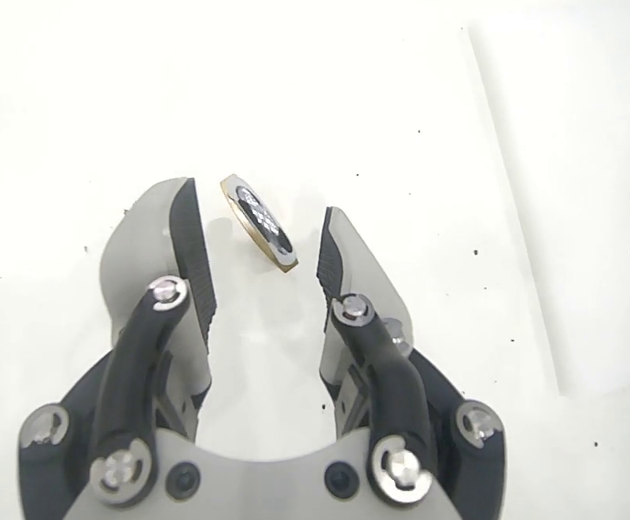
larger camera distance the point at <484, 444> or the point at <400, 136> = the point at <400, 136>
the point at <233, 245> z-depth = 17.6 cm
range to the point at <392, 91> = 18.5 cm
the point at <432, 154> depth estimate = 19.0 cm
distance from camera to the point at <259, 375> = 18.2 cm
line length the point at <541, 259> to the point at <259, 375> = 15.3 cm
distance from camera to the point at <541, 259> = 20.1 cm
